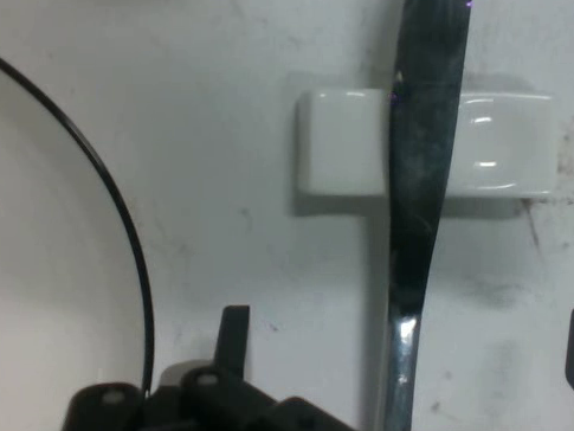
distance from camera to the point at [247, 252]:
9 inches.
the point at [172, 71] distance from viewpoint:
9 inches.
camera depth of the point at [284, 197]:
9 inches.
camera-to-point at [169, 348] distance:
9 inches.
the point at [310, 219] depth (from camera):
9 inches.
estimated depth of the point at [136, 137]:
9 inches.
